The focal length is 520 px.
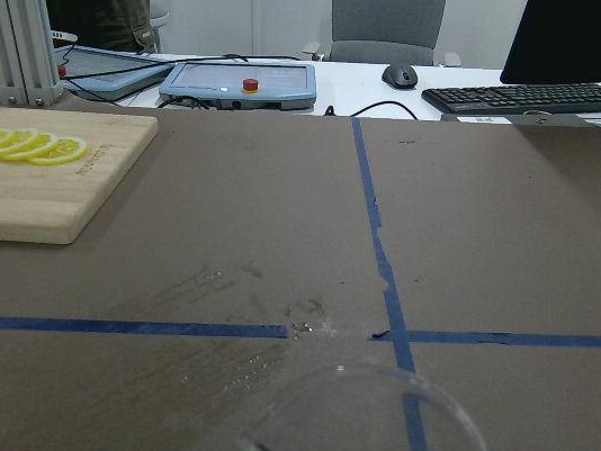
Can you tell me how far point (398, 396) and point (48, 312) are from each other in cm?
22.2

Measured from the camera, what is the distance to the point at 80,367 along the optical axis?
298 millimetres

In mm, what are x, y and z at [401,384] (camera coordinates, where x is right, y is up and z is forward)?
(57, -89, 295)

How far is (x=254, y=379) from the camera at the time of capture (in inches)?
11.62

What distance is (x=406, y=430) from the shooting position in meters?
0.27

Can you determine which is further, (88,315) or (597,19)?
(597,19)

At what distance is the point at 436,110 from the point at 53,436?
3.000 ft

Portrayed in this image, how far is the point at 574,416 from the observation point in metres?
0.28

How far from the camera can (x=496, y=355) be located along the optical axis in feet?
1.04

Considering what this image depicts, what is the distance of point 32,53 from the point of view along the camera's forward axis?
1.961ft

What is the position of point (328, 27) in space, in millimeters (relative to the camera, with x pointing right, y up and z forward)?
(131, 940, 2440)

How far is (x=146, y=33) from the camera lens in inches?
63.64

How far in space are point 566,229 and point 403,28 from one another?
1774 millimetres

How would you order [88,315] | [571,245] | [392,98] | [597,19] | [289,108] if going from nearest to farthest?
1. [88,315]
2. [571,245]
3. [597,19]
4. [289,108]
5. [392,98]

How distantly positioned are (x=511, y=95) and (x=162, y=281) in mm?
933

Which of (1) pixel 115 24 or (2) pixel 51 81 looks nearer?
(2) pixel 51 81

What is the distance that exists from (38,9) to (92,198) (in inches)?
11.44

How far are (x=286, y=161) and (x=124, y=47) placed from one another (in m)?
1.24

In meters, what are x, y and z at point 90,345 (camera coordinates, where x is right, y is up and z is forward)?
(-0.124, -0.071, 0.312)

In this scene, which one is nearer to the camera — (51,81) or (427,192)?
(427,192)

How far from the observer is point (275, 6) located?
238.0 centimetres

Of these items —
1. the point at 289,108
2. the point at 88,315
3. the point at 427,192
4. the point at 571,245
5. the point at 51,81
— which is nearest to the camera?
the point at 88,315

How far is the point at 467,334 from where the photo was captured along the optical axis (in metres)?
0.33
